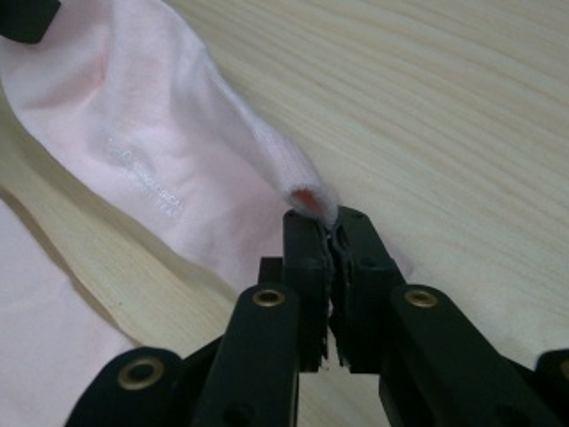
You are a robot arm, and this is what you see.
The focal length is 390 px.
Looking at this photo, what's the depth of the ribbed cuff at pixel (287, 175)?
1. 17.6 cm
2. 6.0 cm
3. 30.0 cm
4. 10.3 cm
4
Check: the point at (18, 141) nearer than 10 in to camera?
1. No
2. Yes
2
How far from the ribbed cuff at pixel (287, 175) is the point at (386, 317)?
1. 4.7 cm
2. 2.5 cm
1
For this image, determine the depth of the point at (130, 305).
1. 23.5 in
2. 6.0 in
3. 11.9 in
2
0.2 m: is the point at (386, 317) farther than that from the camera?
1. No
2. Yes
1
